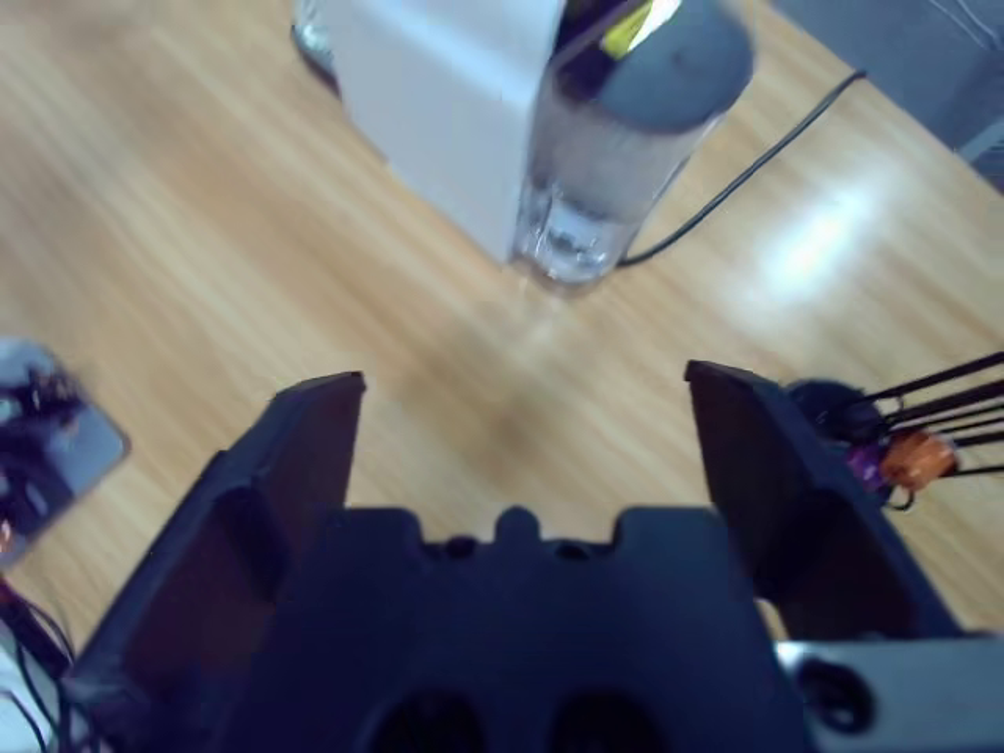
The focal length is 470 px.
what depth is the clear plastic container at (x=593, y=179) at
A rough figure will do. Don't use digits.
two hundred forty-five millimetres
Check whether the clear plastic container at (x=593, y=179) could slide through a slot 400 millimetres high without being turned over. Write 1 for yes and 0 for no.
1
